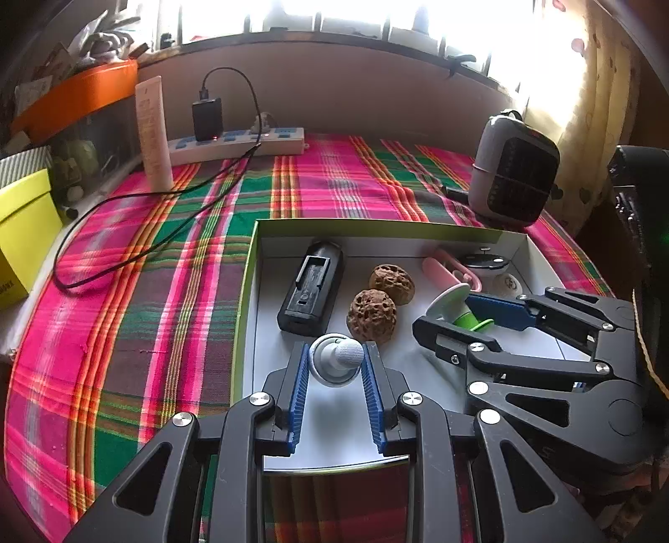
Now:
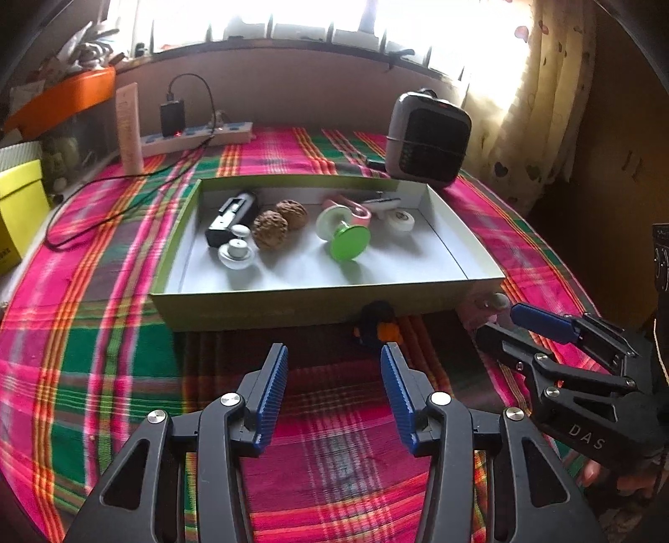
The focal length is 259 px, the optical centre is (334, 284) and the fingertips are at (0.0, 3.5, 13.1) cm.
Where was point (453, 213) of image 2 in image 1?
[552, 272]
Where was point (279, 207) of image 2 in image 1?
[381, 278]
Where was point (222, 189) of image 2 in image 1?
[288, 234]
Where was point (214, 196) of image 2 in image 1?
[276, 242]
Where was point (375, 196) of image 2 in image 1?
[479, 254]
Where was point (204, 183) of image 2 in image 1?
[263, 224]
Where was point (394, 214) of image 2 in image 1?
[502, 281]
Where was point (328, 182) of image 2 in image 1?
[425, 232]
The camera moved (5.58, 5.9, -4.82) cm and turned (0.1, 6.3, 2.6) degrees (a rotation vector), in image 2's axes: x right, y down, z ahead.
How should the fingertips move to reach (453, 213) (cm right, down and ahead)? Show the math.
Same point in image 1: (552, 272)
Lens distortion: too large to triangulate
Depth ≈ 22.5 cm
Right of the camera ≈ 11.5 cm
Down from the camera ≈ -6.9 cm
From the fingertips = (right, down, depth) - fingertips = (11.5, -6.9, 22.5) - (0.0, 3.5, 13.1) = (11.5, -10.4, 9.4) cm
Is that point where the fingertips would close? no
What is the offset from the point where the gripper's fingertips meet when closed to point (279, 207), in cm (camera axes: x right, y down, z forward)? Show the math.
Same point in image 1: (381, 278)
Lens distortion: small
Corrected for the turn = (381, 278) rotated by (-0.1, -6.3, -2.6) degrees = (352, 277)
Disparity in x = 352 - 279 = 73 px
Pixels from centre = 352 - 334 = 18 px
Depth = (focal length * move right - pixels from centre * move ahead) / disparity = (259 * 5.58 - 18 * (-4.82)) / 73 = (1445.22 - (-86.76)) / 73 = 1531.98 / 73 = 21.0 cm
Right of the camera ≈ -4.7 cm
Down from the camera ≈ -6.5 cm
From the fingertips = (right, down, depth) - fingertips = (-4.7, -6.5, 21.0) - (0.0, 3.5, 13.1) = (-4.7, -10.0, 7.9) cm
Is that point where the fingertips would close? no
